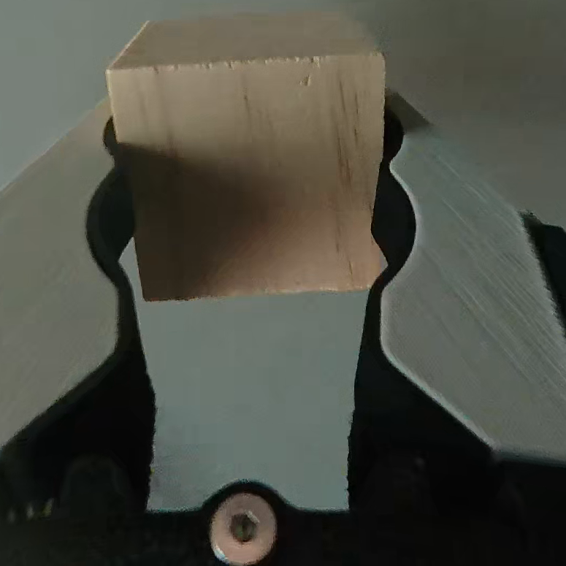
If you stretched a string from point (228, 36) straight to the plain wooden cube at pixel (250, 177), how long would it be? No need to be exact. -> 3 centimeters
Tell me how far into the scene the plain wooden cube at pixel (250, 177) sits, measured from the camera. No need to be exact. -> 11 centimeters
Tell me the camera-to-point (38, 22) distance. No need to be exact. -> 17 centimeters
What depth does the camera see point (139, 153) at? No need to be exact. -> 11 centimeters
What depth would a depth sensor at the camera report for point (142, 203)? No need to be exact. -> 11 centimeters
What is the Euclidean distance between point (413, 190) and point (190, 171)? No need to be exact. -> 4 centimeters
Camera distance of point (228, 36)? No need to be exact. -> 12 centimeters
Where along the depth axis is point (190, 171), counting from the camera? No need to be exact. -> 11 centimeters
